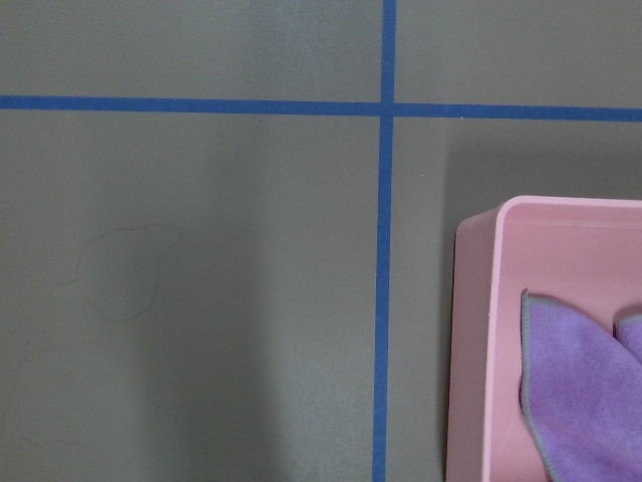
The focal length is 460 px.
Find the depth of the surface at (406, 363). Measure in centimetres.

approx. 35.1 centimeters

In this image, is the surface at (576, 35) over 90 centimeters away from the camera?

no

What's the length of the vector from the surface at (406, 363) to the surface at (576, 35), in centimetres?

approx. 27.7 centimeters

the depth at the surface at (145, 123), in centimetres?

approx. 34.4 centimeters

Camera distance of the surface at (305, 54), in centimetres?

approx. 34.5 centimeters

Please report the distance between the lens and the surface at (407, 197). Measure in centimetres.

approx. 34.8 centimeters

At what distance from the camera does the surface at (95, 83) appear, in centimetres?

approx. 34.3 centimeters

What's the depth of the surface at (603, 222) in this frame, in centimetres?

approx. 34.5 centimeters

